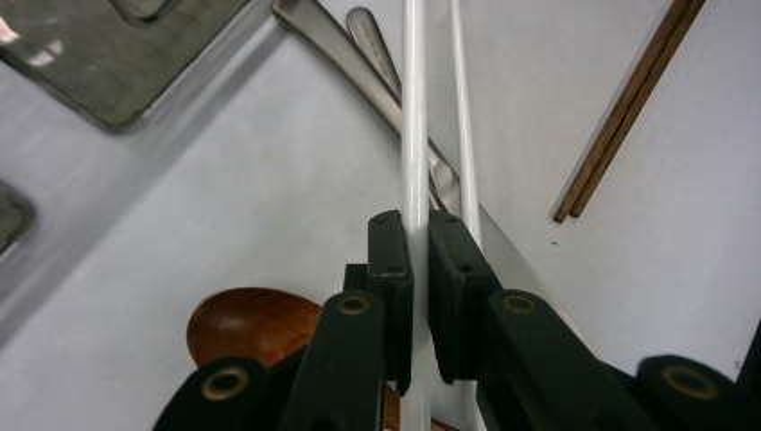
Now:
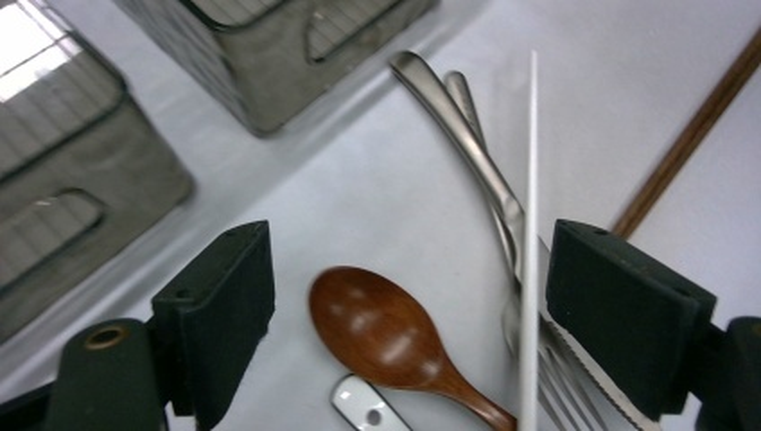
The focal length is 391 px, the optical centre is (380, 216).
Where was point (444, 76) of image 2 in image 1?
[345, 16]
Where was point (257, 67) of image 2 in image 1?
[30, 40]
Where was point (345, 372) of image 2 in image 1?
hidden
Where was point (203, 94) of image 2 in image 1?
[28, 87]
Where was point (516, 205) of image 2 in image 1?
[448, 171]
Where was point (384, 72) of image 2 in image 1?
[268, 22]
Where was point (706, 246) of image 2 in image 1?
[688, 182]
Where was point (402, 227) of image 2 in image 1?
[312, 219]
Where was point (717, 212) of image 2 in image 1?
[698, 138]
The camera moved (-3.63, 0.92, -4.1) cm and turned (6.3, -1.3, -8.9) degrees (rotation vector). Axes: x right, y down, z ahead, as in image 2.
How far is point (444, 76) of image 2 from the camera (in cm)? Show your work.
Same point in image 1: (345, 16)
Lens distortion: small
Corrected for the turn = (345, 16) rotated by (-6.3, 1.3, 8.9) degrees = (382, 65)
Parallax in x = 382 − 444 = -62 px
Pixels from centre = 382 − 380 = 2 px
Depth = (focal length × move right − pixels from centre × move ahead) ÷ parallax = (391 × (-3.63) − 2 × (-4.1)) ÷ (-62) = (-1419.33 − (-8.2)) ÷ (-62) = -1411.13 ÷ (-62) = 22.8 cm
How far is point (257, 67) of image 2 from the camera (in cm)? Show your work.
Same point in image 1: (30, 40)
Lens distortion: small
Corrected for the turn = (30, 40) rotated by (-6.3, 1.3, 8.9) degrees = (88, 45)
Parallax in x = 88 − 257 = -169 px
Pixels from centre = 88 − 380 = -292 px
Depth = (focal length × move right − pixels from centre × move ahead) ÷ parallax = (391 × (-3.63) − (-292) × (-4.1)) ÷ (-169) = (-1419.33 − 1197.2) ÷ (-169) = -2616.53 ÷ (-169) = 15.5 cm
